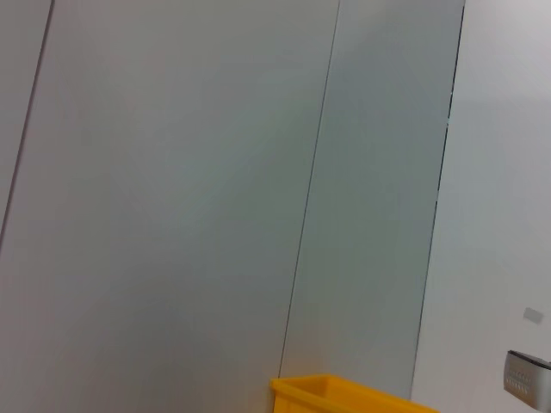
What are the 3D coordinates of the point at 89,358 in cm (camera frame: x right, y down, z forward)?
(-17.5, 14.6, 51.5)

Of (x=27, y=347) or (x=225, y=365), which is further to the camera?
(x=225, y=365)

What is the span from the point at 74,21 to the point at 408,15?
0.635m

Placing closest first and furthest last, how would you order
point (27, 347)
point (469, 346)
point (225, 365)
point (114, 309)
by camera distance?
point (27, 347)
point (114, 309)
point (225, 365)
point (469, 346)

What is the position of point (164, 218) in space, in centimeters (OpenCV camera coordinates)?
(-11.3, 1.1, 56.6)

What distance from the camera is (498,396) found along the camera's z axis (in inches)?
36.65

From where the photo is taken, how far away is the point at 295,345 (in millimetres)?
754

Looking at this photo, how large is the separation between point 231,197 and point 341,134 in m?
0.246

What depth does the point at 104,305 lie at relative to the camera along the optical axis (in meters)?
0.522

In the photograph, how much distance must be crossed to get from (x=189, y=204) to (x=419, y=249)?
1.886ft

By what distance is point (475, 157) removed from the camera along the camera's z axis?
103.0cm

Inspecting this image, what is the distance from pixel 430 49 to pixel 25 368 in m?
0.860

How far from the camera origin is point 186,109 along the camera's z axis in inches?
22.72

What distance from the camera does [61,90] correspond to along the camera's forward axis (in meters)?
0.474

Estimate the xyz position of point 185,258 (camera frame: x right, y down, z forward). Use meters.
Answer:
(-0.095, 0.056, 0.592)

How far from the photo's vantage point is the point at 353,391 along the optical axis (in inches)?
30.56

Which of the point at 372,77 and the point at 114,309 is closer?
the point at 114,309

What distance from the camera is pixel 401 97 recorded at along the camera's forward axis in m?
0.925

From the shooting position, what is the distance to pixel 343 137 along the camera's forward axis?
805 millimetres

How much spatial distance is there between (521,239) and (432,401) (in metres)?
0.344

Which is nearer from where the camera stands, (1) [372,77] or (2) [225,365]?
(2) [225,365]

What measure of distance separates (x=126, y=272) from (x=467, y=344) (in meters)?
0.700

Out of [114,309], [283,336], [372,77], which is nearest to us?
[114,309]
